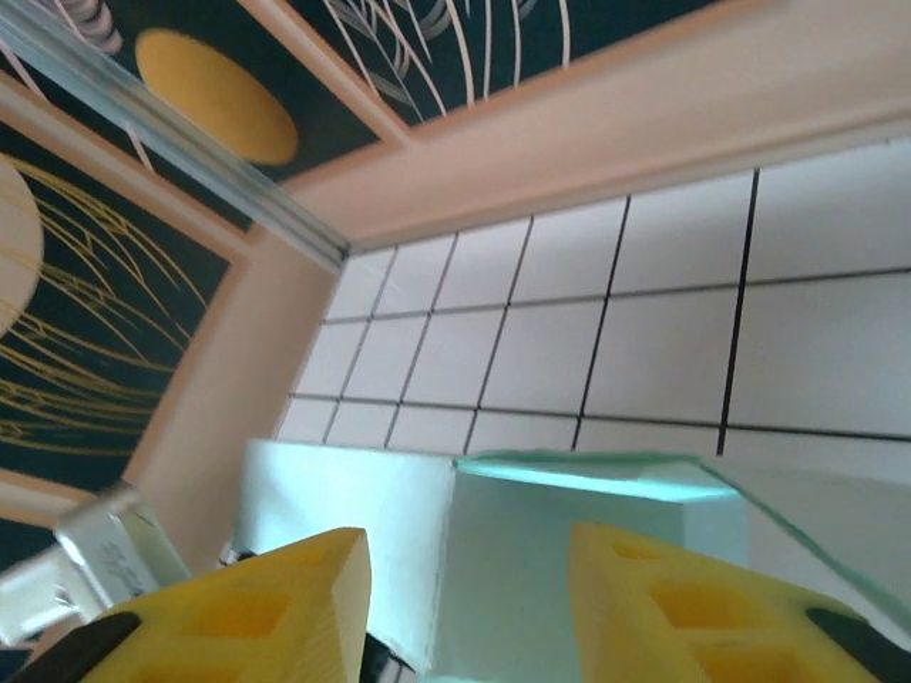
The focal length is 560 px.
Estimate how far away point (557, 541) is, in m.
0.111
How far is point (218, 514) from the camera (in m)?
0.672
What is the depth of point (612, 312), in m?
0.434
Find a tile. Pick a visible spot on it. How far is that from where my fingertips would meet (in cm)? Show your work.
Where the fingertips would meet: at (467, 554), depth ~ 9.3 cm
Tile: at (665, 345), depth ~ 39.1 cm
Forward = object depth - fingertip depth = 39.1 - 9.3 = 29.8 cm
Right of the fingertips ~ 14.5 cm
Down from the fingertips ~ -3.6 cm
Total distance = sqrt(forward**2 + right**2 + down**2) = sqrt(29.8**2 + 14.5**2 + (-3.6)**2) = 33.3 cm
